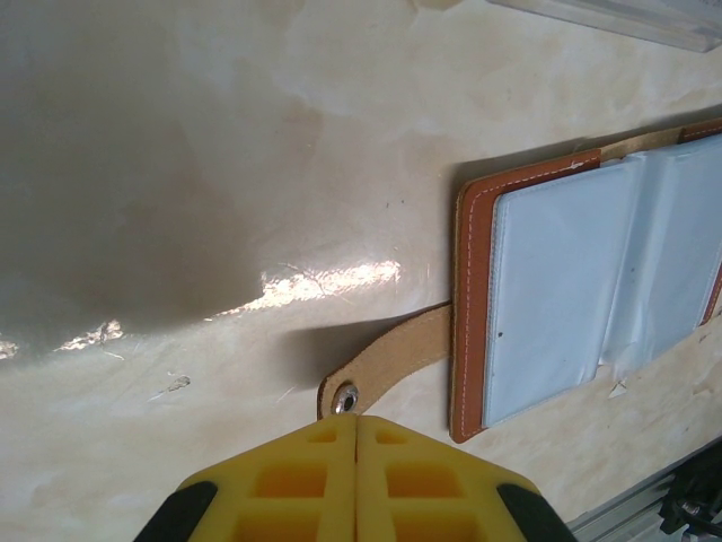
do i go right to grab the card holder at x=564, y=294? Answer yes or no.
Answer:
yes
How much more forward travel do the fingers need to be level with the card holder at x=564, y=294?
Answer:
about 6.8 cm
